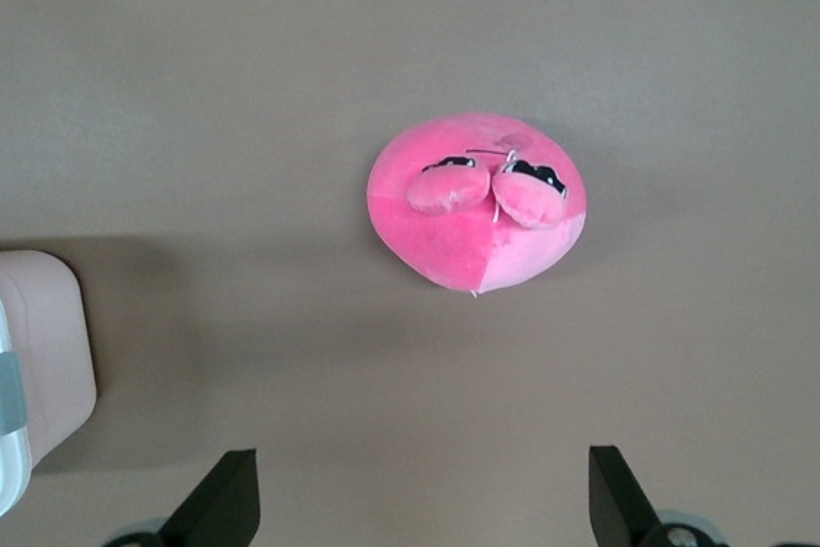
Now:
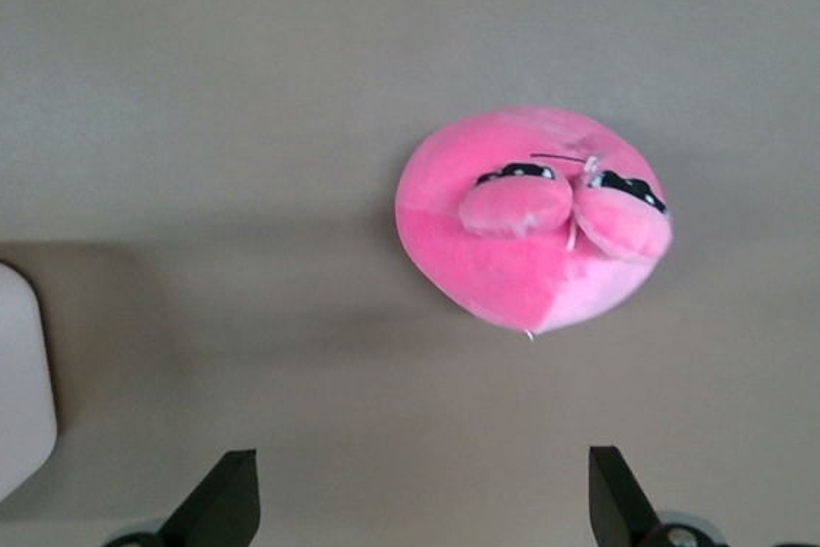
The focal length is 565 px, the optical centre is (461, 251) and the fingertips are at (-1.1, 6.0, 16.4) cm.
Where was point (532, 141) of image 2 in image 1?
[468, 140]
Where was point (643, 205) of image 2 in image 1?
[541, 185]
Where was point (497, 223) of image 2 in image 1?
[432, 200]
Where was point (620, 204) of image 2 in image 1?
[523, 184]
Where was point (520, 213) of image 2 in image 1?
[446, 192]
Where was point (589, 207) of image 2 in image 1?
[502, 187]
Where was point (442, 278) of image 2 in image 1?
[403, 250]
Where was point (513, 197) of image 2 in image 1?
[442, 180]
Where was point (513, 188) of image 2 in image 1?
[443, 174]
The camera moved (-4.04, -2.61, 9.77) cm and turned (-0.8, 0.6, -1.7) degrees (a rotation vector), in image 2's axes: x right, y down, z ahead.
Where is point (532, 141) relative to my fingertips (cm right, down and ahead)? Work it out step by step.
Match in image 1: (468, 140)
Lens distortion: small
With the camera's turn undone = (468, 140) rotated by (0.8, -0.6, 1.7) degrees = (466, 132)
Disparity in x = 466 − 532 = -66 px
Pixels from centre = 466 − 461 = 5 px
Depth = (focal length × move right − pixels from centre × move ahead) ÷ disparity = (565 × (-4.04) − 5 × 9.77) ÷ (-66) = (-2282.6 − 48.85) ÷ (-66) = -2331.45 ÷ (-66) = 35.3 cm
Right of the camera = (x − centre x) × depth ÷ focal length = (532 − 461) × 35.3 ÷ 565 = 4.4 cm
Down from the camera = (y − centre y) × depth ÷ focal length = (141 − 251) × 35.3 ÷ 565 = -6.9 cm
From the fingertips = (right, down, depth) − fingertips = (4.4, -6.9, 35.3) − (-1.1, 6.0, 16.4) = (5.5, -12.9, 18.9) cm
If I closed now, would that point be between the fingertips? no
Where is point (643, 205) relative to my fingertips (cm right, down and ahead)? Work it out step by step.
Match in image 1: (541, 185)
Lens distortion: small
With the camera's turn undone = (541, 185) rotated by (0.8, -0.6, 1.7) degrees = (537, 179)
Disparity in x = 537 − 643 = -106 px
Pixels from centre = 537 − 461 = 76 px
Depth = (focal length × move right − pixels from centre × move ahead) ÷ disparity = (565 × (-4.04) − 76 × 9.77) ÷ (-106) = (-2282.6 − 742.52) ÷ (-106) = -3025.12 ÷ (-106) = 28.5 cm
Right of the camera = (x − centre x) × depth ÷ focal length = (643 − 461) × 28.5 ÷ 565 = 9.2 cm
Down from the camera = (y − centre y) × depth ÷ focal length = (205 − 251) × 28.5 ÷ 565 = -2.3 cm
From the fingertips = (right, down, depth) − fingertips = (9.2, -2.3, 28.5) − (-1.1, 6.0, 16.4) = (10.3, -8.3, 12.1) cm
If I closed now, would that point be between the fingertips? no
